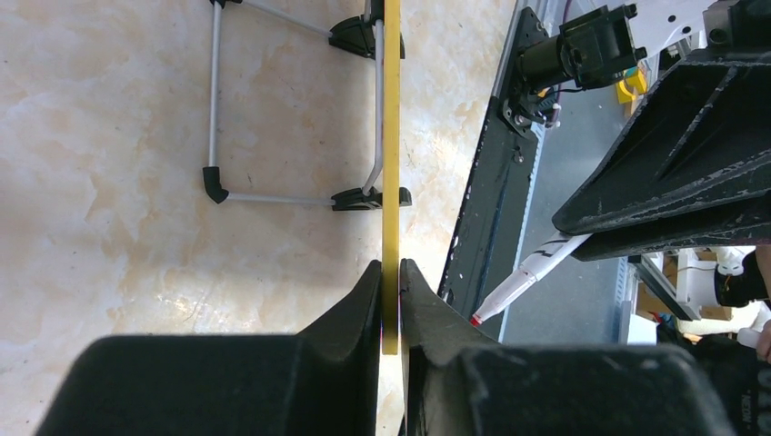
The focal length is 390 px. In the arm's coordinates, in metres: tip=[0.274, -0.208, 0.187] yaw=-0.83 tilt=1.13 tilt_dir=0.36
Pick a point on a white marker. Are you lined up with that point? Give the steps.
White marker: at (560, 245)
Spot straight below the gripper: (240, 268)
Gap right in the image ≈ 0.056 m
Gap up in the image ≈ 0.010 m
Image right, in the arm's axes = (cos(yaw), sin(yaw)) = (cos(-0.83), sin(-0.83)) = (0.675, -0.738)
Image up, in the arm's axes = (-sin(yaw), cos(yaw)) = (0.738, 0.675)
Move = gap right * image right + gap up * image up = 0.056 * (0.675, -0.738) + 0.010 * (0.738, 0.675) = (0.045, -0.035) m
Target = tip + move = (0.274, -0.208) + (0.045, -0.035) = (0.319, -0.243) m
Distance to move = sqrt(0.045^2 + (-0.035)^2) = 0.057 m
Lined up (within 0.02 m)? 0.057 >= 0.02, so no
